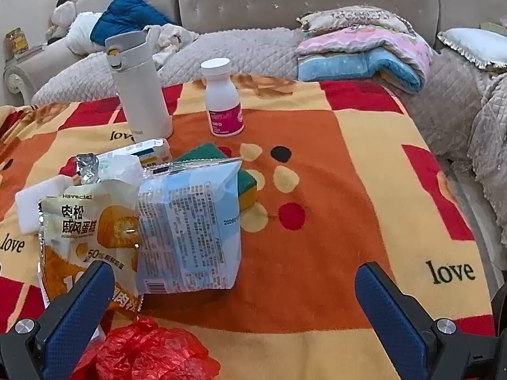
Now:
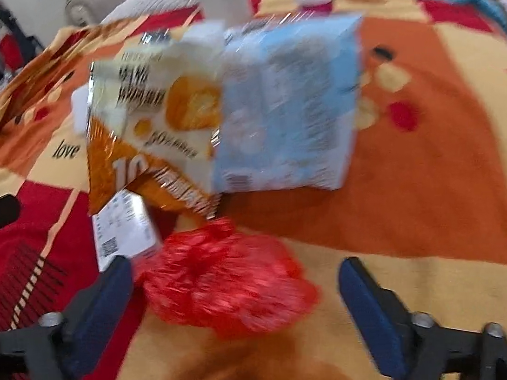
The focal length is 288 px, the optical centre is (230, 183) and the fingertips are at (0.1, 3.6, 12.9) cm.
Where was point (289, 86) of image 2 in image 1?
[186, 222]
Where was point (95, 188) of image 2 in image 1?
[52, 297]
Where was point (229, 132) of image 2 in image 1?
[145, 253]
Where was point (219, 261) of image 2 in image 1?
[146, 349]
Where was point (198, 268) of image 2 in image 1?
[132, 354]
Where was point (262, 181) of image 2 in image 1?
[173, 287]
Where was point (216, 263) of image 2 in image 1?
[144, 350]
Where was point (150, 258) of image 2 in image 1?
[97, 346]
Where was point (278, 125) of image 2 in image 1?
[181, 249]
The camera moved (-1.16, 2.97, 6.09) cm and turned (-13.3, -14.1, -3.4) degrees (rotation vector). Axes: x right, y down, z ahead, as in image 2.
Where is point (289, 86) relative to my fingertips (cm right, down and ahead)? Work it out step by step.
In image 1: (186, 222)
Lens distortion: too large to triangulate
Depth ~ 13.9 cm
Right of the camera ~ 3.0 cm
Down from the camera ~ -4.9 cm
Offset = (right, down, depth) - fingertips = (3.0, -4.9, 13.9) - (0.1, 3.6, 12.9) = (2.9, -8.5, 1.0) cm
If I closed now, would that point be between the fingertips? no
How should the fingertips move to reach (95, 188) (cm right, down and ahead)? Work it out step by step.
In image 1: (52, 297)
Lens distortion: too large to triangulate
Depth ~ 14.8 cm
Right of the camera ~ -7.5 cm
Down from the camera ~ 0.3 cm
Offset = (right, down, depth) - fingertips = (-7.5, 0.3, 14.8) - (0.1, 3.6, 12.9) = (-7.6, -3.3, 1.9) cm
If I closed now, would that point be between the fingertips? no
